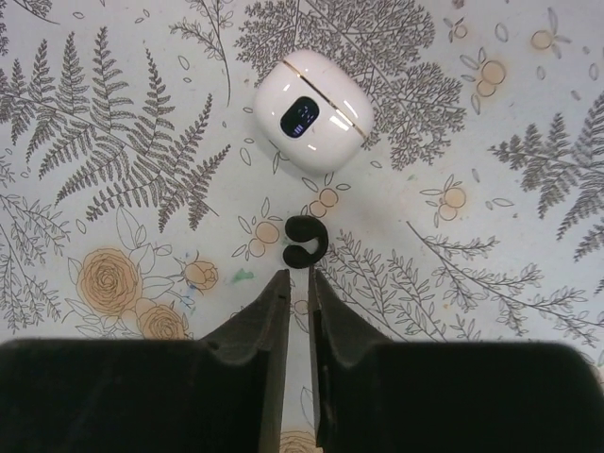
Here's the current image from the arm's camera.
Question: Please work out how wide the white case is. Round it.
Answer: Roughly 5 cm.

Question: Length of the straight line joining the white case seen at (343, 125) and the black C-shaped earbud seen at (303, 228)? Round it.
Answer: Somewhere around 5 cm.

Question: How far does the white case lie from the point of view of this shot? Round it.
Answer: The depth is 16 cm.

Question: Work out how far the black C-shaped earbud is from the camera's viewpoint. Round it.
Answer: Depth: 19 cm.

